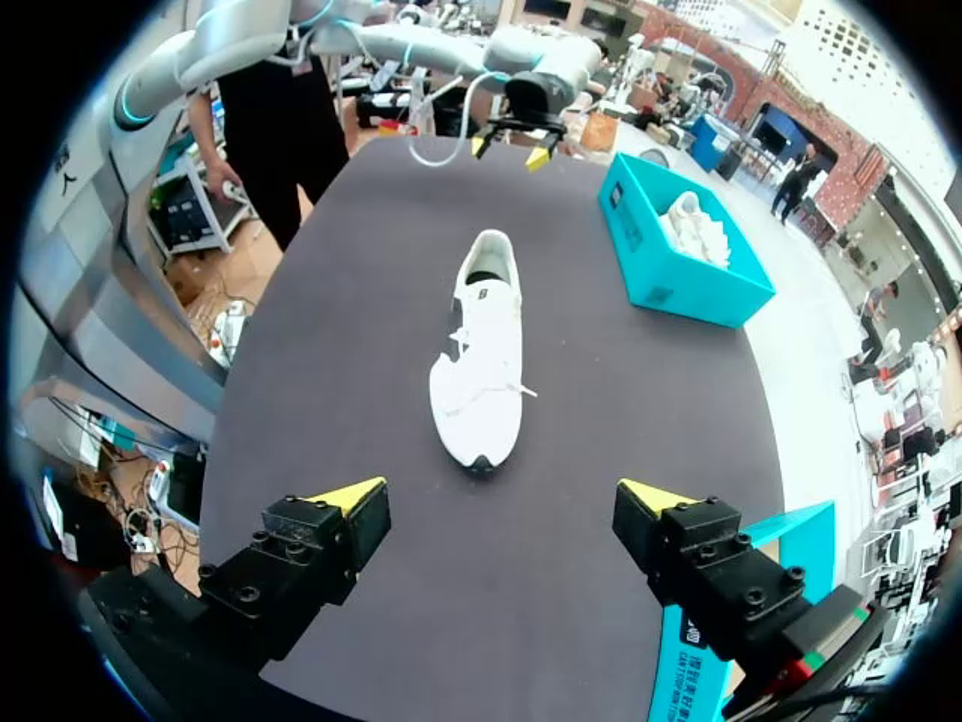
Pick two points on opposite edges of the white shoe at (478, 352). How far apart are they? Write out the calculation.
Actual size ≈ 10.4 cm
Edge pixels: (437, 358), (521, 346)
Size in the image = √((521 − 437)² + (358 − 346)²) = 85 px
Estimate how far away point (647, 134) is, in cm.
336.6
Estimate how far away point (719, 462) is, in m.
0.41
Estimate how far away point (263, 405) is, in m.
0.34
